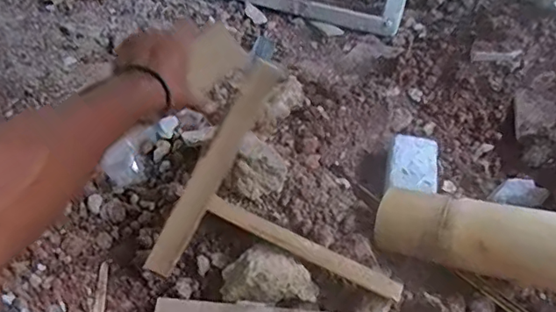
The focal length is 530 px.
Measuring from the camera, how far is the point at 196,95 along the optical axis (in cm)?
58.4

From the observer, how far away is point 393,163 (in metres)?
0.858

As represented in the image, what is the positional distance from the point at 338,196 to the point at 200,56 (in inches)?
13.96

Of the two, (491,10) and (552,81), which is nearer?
(552,81)

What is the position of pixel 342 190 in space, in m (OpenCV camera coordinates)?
(0.103, 0.055, 0.843)

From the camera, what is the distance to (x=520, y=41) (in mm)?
962

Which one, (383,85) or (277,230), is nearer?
(277,230)

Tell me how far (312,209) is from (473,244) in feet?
0.741

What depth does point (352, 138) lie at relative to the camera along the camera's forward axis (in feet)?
3.058

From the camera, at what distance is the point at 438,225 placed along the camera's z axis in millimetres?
698

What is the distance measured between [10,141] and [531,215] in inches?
22.76

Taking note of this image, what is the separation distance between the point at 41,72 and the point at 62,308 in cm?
52.6

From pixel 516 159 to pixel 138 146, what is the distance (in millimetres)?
629

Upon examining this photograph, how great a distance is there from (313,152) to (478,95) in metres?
0.346

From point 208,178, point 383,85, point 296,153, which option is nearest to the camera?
point 208,178

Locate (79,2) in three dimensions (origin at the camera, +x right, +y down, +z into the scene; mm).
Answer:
(-434, -336, 1155)

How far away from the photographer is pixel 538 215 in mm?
642

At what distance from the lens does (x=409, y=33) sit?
1131mm

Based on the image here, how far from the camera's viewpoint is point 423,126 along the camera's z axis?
0.968m

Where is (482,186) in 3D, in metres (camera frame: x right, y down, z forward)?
(0.341, 0.050, 0.881)

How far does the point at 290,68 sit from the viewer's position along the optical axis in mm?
1082

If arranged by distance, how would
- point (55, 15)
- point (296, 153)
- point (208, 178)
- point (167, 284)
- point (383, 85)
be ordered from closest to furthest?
point (208, 178) → point (167, 284) → point (296, 153) → point (383, 85) → point (55, 15)

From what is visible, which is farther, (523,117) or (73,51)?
(73,51)
